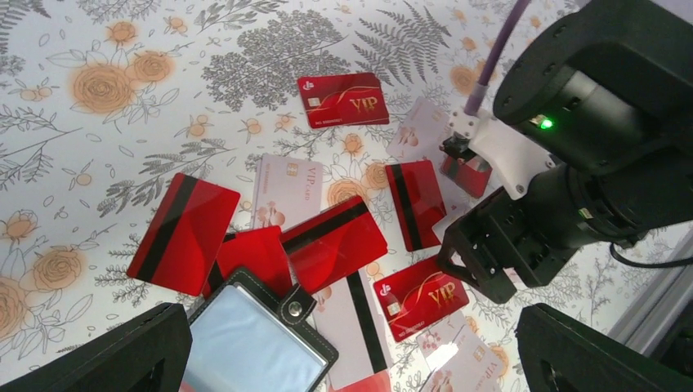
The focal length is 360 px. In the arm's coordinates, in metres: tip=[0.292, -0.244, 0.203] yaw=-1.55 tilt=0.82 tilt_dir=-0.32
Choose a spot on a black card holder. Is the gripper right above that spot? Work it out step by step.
Black card holder: at (292, 308)
Spot straight below the gripper: (271, 316)
Offset right in the picture ≈ 0.011 m
Offset up in the picture ≈ 0.006 m
Picture right, in the arm's axes = (cos(yaw), sin(yaw)) = (cos(-1.55), sin(-1.55)) = (0.021, -1.000)
Picture up, in the arm's axes = (-sin(yaw), cos(yaw)) = (1.000, 0.021)
Move = offset right × picture right + offset up × picture up = 0.011 × (0.021, -1.000) + 0.006 × (1.000, 0.021) = (0.006, -0.011) m
Target = tip + move = (0.292, -0.244) + (0.006, -0.011) = (0.298, -0.255) m
Distance to move = √(0.006² + (-0.011)²) = 0.013 m
Lined up (within 0.02 m)? 0.013 < 0.02, so yes
